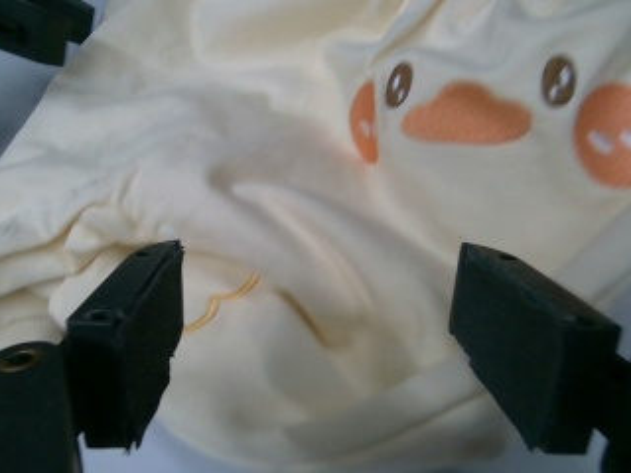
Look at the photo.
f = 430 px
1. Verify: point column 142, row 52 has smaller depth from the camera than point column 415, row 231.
No.
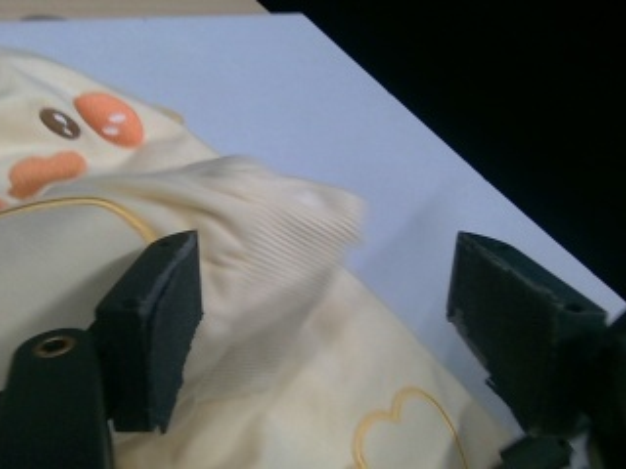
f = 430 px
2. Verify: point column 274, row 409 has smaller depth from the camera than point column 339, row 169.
Yes.
